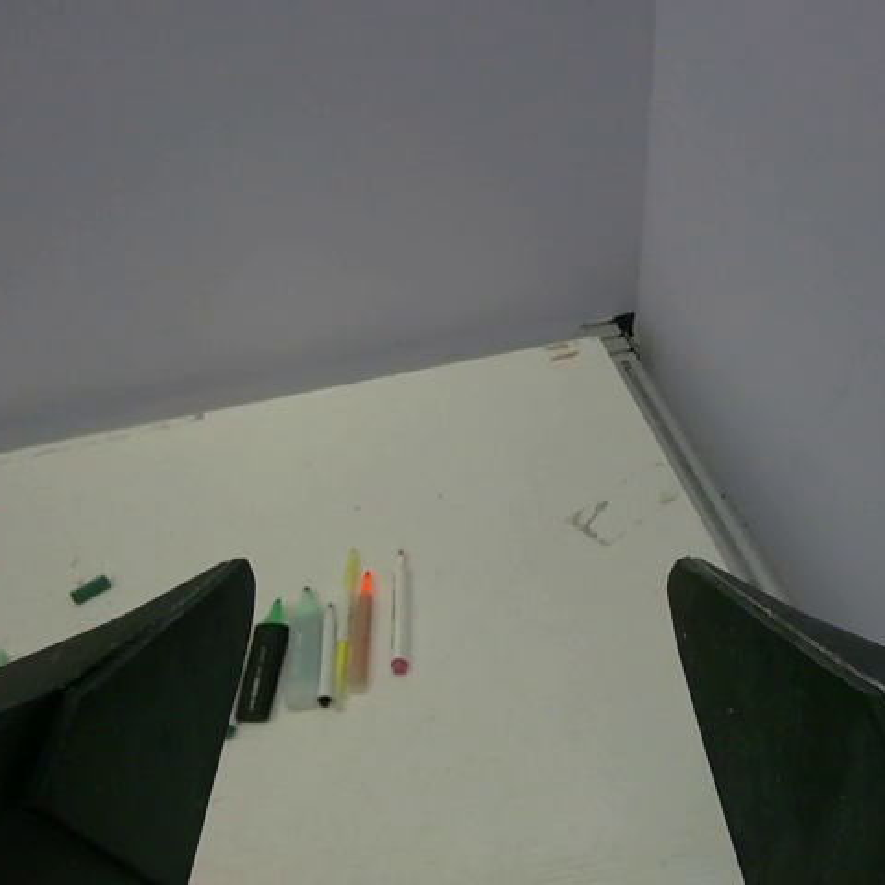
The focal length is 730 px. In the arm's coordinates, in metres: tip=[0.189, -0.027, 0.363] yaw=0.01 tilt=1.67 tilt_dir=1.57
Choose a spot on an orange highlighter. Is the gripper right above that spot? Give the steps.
Orange highlighter: pixel (362, 616)
Where the gripper would land: below the picture
Offset right in the picture ≈ -0.118 m
Offset up in the picture ≈ 0.217 m
Picture right, in the arm's axes = (cos(yaw), sin(yaw)) = (cos(0.01), sin(0.01)) = (1.000, 0.010)
Picture up, in the arm's axes = (-sin(yaw), cos(yaw)) = (-0.010, 1.000)
Move = offset right × picture right + offset up × picture up = -0.118 × (1.000, 0.010) + 0.217 × (-0.010, 1.000) = (-0.120, 0.216) m
Goal = tip + move = (0.189, -0.027) + (-0.120, 0.216) = (0.069, 0.189) m
Length of the move = √((-0.120)² + 0.216²) = 0.247 m
Lined up (within 0.02 m)? 0.247 ≥ 0.02, so no
